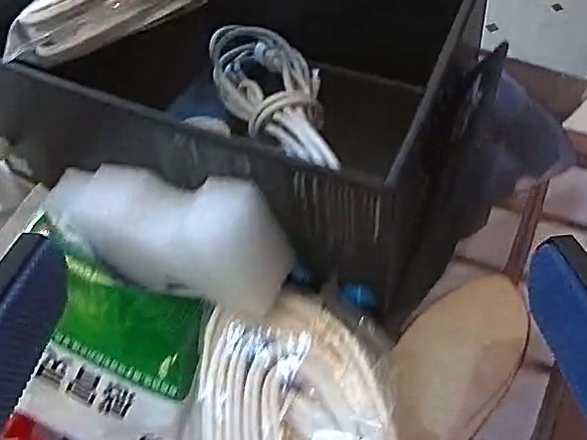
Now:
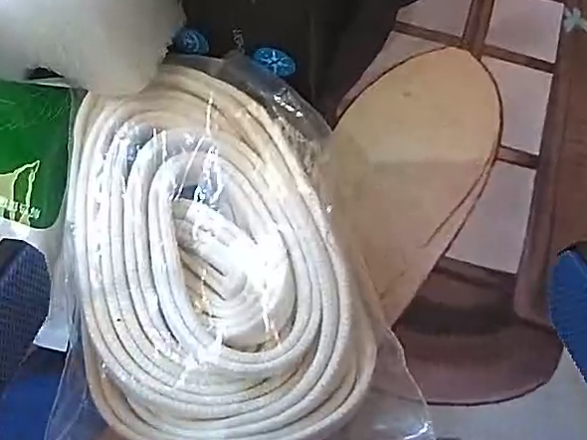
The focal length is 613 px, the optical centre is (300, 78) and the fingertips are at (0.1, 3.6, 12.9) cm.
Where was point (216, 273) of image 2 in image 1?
out of view
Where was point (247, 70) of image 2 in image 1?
[339, 302]
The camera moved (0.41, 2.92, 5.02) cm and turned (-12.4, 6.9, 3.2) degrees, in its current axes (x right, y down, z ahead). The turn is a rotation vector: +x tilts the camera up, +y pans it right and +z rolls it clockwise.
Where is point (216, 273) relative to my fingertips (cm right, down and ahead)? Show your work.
Match in image 1: out of view, so can't triangulate
Estimated depth ≈ 11.4 cm
Right of the camera ≈ -1.6 cm
Down from the camera ≈ 3.8 cm
Offset = (right, down, depth) - fingertips = (-1.6, 3.8, 11.4) - (0.1, 3.6, 12.9) = (-1.7, 0.2, -1.5) cm
Between the fingers? yes
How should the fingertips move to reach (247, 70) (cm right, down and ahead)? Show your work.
Match in image 1: (339, 302)
Lens distortion: too large to triangulate
Estimated depth ≈ 13.5 cm
Right of the camera = (x - centre x) · depth / focal length = (247 - 300) · 13.5 / 613 = -1.2 cm
Down from the camera = (y - centre y) · depth / focal length = (70 - 78) · 13.5 / 613 = -0.2 cm
Offset = (right, down, depth) - fingertips = (-1.2, -0.2, 13.5) - (0.1, 3.6, 12.9) = (-1.3, -3.8, 0.6) cm
Between the fingers? no
